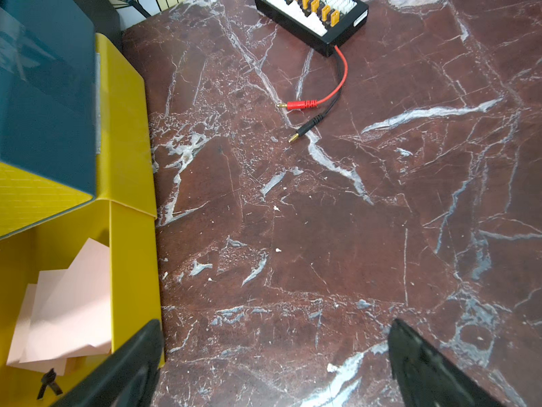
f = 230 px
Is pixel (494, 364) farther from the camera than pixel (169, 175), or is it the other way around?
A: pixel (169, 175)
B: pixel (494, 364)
A
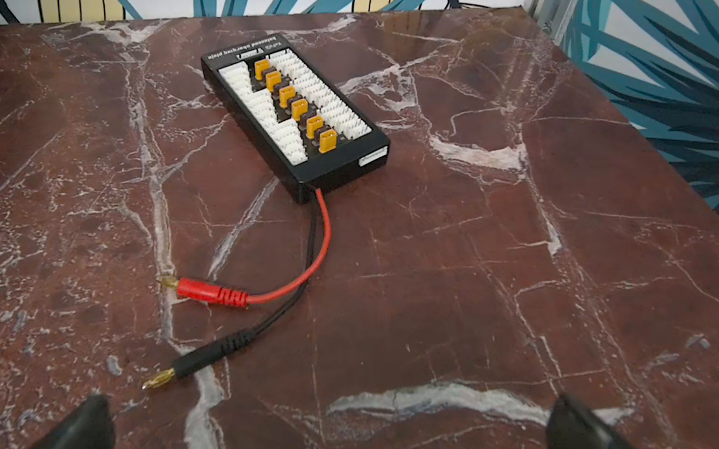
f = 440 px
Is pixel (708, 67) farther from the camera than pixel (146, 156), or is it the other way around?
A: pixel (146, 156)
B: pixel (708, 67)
B
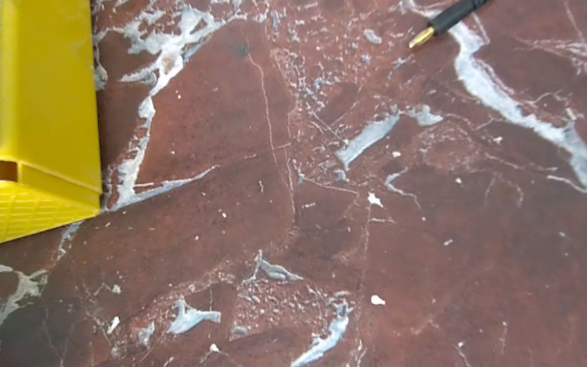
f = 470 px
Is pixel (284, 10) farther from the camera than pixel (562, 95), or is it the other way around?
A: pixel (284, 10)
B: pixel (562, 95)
A
